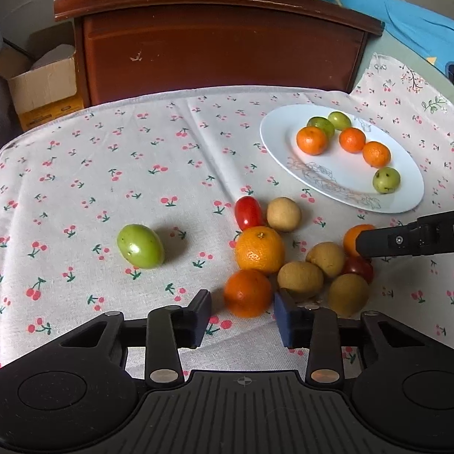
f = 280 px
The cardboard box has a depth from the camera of 31.4 cm.
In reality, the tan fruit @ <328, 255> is 2.4 cm wide.
